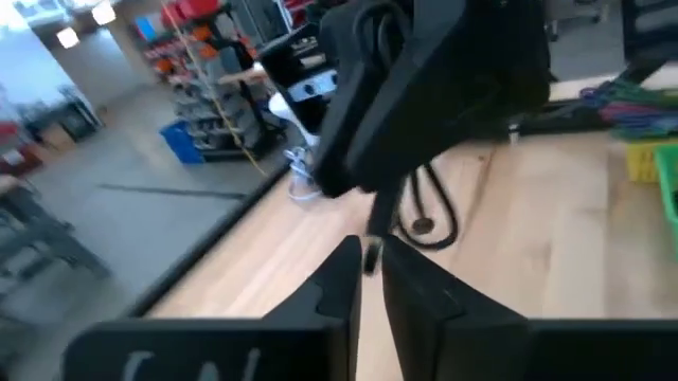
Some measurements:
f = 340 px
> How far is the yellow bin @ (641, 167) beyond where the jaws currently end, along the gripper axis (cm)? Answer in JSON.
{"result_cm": 24.7}
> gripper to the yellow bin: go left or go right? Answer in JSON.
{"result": "right"}
